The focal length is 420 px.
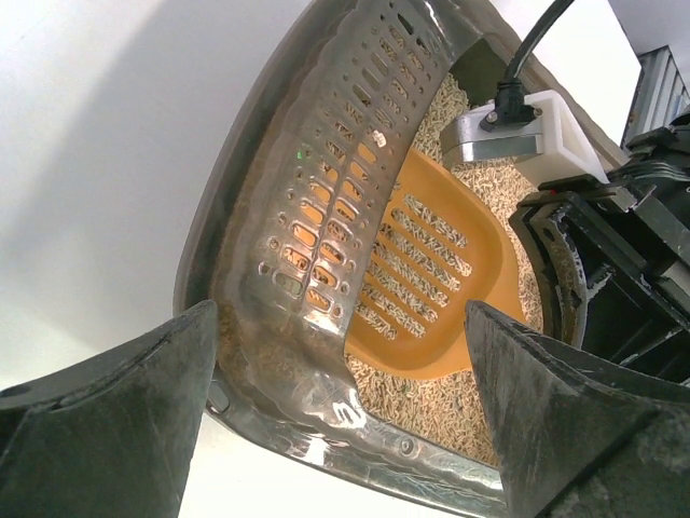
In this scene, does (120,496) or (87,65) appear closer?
(120,496)

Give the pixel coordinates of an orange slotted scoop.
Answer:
(421, 281)

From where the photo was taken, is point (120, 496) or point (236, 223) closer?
point (120, 496)

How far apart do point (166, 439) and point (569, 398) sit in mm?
93

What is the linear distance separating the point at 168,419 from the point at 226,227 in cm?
6.6

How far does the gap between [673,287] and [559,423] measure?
13.8 centimetres

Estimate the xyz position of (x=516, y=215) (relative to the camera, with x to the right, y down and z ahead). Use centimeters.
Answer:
(8.9, -2.4, 22.1)

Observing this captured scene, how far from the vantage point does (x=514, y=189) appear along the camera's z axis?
0.336 m

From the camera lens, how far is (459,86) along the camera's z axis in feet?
0.945

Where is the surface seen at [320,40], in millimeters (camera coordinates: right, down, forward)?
(-11, -88, 167)

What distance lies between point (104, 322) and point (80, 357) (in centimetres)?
1.7

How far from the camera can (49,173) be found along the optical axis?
0.584 ft

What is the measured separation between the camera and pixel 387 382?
25.5cm

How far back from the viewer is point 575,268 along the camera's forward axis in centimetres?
18.5

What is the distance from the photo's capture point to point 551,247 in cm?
19.6

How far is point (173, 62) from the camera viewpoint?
0.684 ft

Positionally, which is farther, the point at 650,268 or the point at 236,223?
the point at 650,268

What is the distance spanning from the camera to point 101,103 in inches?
7.48
